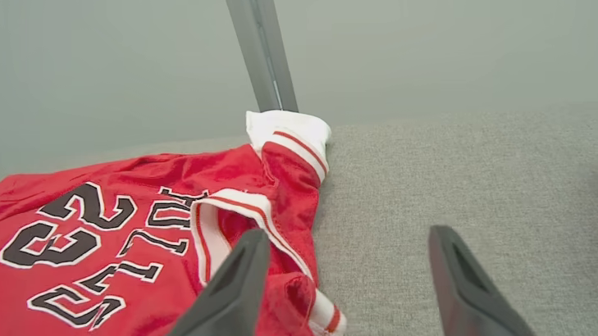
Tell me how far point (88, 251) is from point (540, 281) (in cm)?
30.8

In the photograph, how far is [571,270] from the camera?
0.708ft

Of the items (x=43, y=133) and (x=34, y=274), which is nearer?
(x=34, y=274)

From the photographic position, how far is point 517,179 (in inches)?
11.70

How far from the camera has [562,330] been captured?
188mm

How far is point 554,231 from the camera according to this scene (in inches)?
9.57

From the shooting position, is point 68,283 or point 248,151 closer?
point 68,283

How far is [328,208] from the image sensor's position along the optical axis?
1.014 feet

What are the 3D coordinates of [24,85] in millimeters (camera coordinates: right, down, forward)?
(-557, -166, 877)

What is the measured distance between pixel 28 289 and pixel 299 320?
22.0 cm

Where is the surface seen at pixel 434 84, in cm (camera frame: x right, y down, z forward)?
(23.9, -14.9, 71.9)

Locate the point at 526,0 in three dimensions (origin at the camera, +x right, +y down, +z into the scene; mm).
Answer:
(352, -261, 625)

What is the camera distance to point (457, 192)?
11.64 inches

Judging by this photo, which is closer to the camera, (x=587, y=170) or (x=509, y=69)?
(x=587, y=170)

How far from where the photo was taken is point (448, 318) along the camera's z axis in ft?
0.276

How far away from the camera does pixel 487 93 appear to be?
2.320 ft

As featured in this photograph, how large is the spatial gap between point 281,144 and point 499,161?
17.8 centimetres

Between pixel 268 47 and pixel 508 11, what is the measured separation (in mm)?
400

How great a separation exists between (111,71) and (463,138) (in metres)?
0.695

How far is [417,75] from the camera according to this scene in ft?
2.356

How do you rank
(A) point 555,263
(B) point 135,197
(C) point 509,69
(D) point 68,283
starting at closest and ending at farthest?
(A) point 555,263 < (D) point 68,283 < (B) point 135,197 < (C) point 509,69

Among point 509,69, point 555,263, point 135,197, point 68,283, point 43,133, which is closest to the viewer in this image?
point 555,263

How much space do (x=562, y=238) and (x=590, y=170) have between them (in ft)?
0.292
